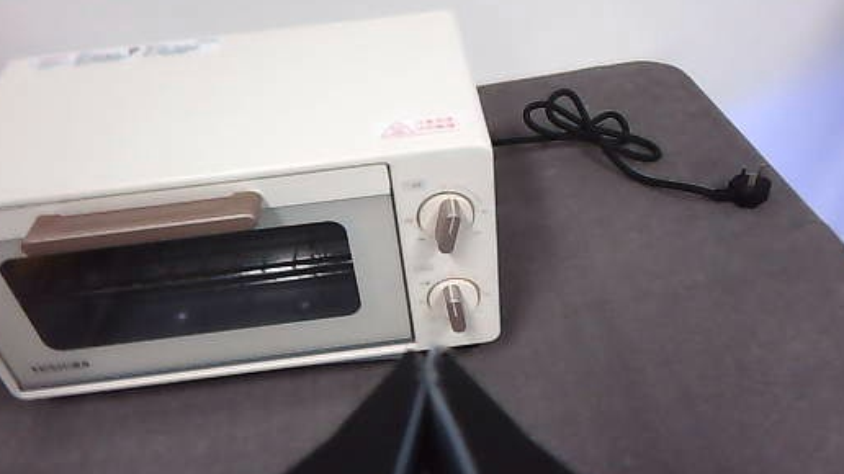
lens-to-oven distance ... 44.5 cm
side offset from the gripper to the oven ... Left 12.5 cm
